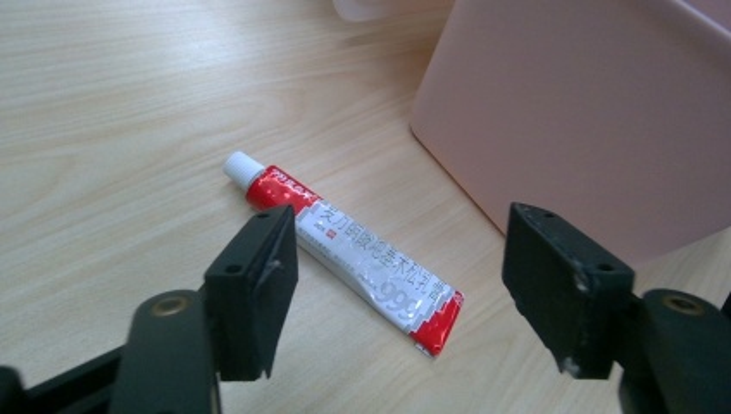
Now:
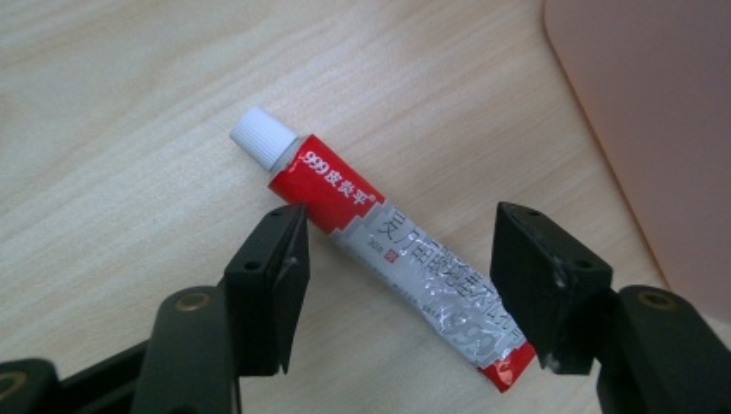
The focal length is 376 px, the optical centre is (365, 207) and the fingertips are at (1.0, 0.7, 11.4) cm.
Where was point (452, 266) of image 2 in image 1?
[375, 242]
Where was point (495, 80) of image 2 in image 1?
[389, 157]
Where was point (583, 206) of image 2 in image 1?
[464, 226]
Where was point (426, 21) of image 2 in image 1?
[343, 129]
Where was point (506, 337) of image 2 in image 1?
[425, 300]
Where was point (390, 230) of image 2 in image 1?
[329, 216]
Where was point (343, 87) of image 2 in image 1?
[295, 157]
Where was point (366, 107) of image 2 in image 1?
[310, 168]
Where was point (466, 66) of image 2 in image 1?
[370, 150]
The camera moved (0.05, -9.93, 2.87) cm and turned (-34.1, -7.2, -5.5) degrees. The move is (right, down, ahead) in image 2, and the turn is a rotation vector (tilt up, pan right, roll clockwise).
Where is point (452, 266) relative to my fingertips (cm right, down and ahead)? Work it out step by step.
Same point in image 1: (375, 242)
Lens distortion: small
Without the rotation = (375, 242) rotated by (34.1, 7.2, 5.5) degrees = (437, 3)
Disparity in y = 3 − 266 = -263 px
Pixels from centre = 3 − 207 = -204 px
Depth = (focal length × move down − pixels from centre × move ahead) ÷ disparity = (376 × (-9.93) − (-204) × 2.87) ÷ (-263) = (-3733.68 − (-585.48)) ÷ (-263) = -3148.2 ÷ (-263) = 12.0 cm
Right of the camera = (x − centre x) × depth ÷ focal length = (452 − 365) × 12.0 ÷ 376 = 2.8 cm
Down from the camera = (y − centre y) × depth ÷ focal length = (266 − 207) × 12.0 ÷ 376 = 1.9 cm
From the fingertips = (right, down, depth) − fingertips = (2.8, 1.9, 12.0) − (1.0, 0.7, 11.4) = (1.8, 1.2, 0.6) cm
Is that point where the fingertips would close? maybe
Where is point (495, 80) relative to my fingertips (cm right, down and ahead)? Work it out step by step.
Same point in image 1: (389, 157)
Lens distortion: small
Without the rotation = (389, 157) rotated by (34.1, 7.2, 5.5) degrees = (475, -125)
Disparity in y = -125 − 80 = -205 px
Pixels from centre = -125 − 207 = -332 px
Depth = (focal length × move down − pixels from centre × move ahead) ÷ disparity = (376 × (-9.93) − (-332) × 2.87) ÷ (-205) = (-3733.68 − (-952.84)) ÷ (-205) = -2780.84 ÷ (-205) = 13.6 cm
Right of the camera = (x − centre x) × depth ÷ focal length = (495 − 365) × 13.6 ÷ 376 = 4.7 cm
Down from the camera = (y − centre y) × depth ÷ focal length = (80 − 207) × 13.6 ÷ 376 = -4.6 cm
From the fingertips = (right, down, depth) − fingertips = (4.7, -4.6, 13.6) − (1.0, 0.7, 11.4) = (3.7, -5.3, 2.2) cm
Is that point where the fingertips would close? no
